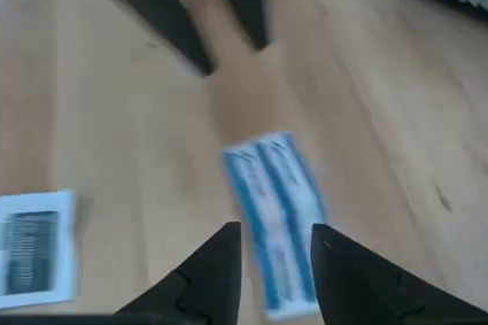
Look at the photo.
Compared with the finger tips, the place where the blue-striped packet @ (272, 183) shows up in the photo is higher.
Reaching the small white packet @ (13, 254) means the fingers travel 11.4 centimeters to the left, 3.7 centimeters down and 4.7 centimeters forward.
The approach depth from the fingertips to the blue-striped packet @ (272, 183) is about 6.6 centimeters.
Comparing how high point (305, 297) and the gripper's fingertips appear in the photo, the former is lower.
